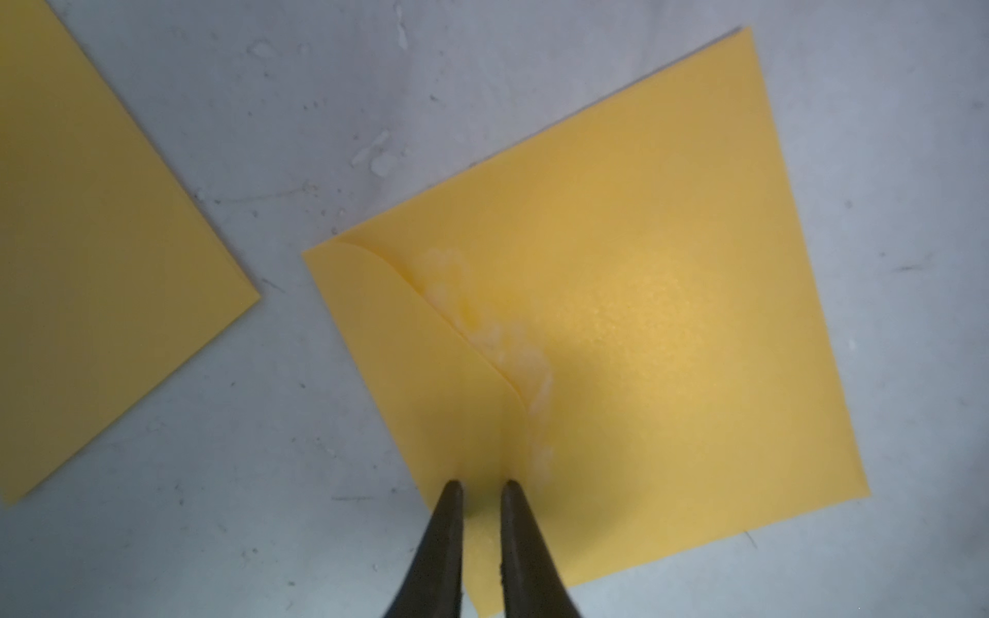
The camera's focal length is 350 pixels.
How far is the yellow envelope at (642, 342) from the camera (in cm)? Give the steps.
Real size ≈ 11.2 cm
Edge pixels: (404, 459), (809, 261)
Size in pixels = √((809 - 404)² + (459 - 261)²) = 451 px
Depth = focal length · real size / size in pixels = 350 · 11.2 / 451 = 8.7 cm
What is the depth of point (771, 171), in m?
0.078
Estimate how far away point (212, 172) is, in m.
0.087
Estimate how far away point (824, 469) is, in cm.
9.0
